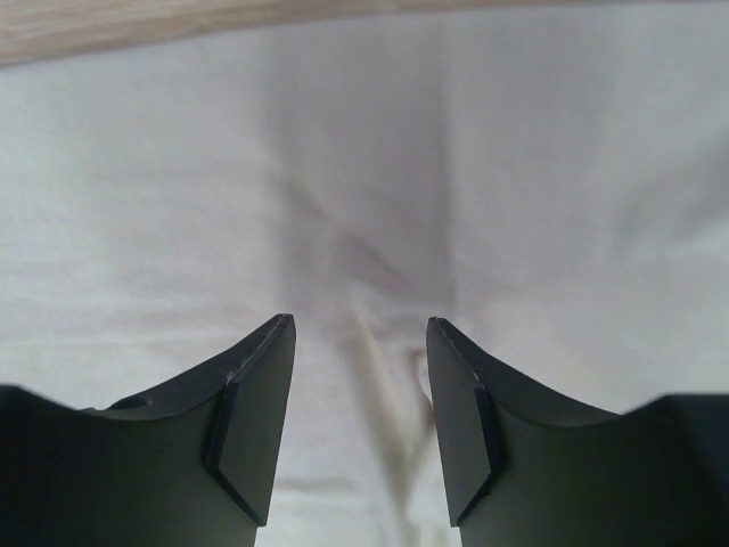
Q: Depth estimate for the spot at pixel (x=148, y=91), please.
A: ~16.0 cm
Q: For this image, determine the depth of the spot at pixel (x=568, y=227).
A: ~15.4 cm
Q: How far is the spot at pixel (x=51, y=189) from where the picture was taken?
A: ~18.3 cm
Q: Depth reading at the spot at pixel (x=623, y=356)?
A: ~17.0 cm
